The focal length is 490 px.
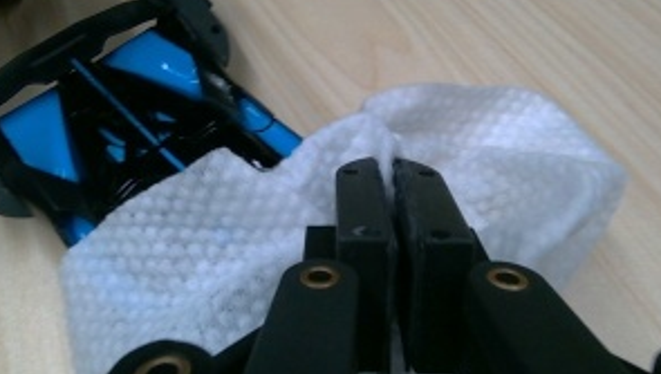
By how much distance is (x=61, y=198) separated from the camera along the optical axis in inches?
4.86

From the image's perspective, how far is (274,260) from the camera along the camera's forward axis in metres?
0.093

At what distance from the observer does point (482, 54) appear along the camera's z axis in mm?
177

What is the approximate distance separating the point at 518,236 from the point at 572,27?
125 mm

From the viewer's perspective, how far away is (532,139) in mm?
104

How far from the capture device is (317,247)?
81 millimetres

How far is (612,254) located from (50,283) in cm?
15.8

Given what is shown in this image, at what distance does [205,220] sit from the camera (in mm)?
100

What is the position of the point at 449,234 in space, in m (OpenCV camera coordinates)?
(0.017, 0.007, 0.070)

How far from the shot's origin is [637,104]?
6.43 inches

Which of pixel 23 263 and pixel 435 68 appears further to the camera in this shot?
pixel 435 68

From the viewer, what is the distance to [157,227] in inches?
3.94

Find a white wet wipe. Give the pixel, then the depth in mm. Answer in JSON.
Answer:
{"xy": [231, 231], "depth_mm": 99}

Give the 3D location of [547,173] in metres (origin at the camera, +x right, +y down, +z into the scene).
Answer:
(0.044, -0.003, 0.099)

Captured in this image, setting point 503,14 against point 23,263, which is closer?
point 23,263

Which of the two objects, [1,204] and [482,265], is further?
[1,204]

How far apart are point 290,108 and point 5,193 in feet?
0.283

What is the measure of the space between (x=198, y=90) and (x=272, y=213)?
0.059m

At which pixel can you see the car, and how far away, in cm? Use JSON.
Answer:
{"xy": [101, 124], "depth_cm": 13.3}
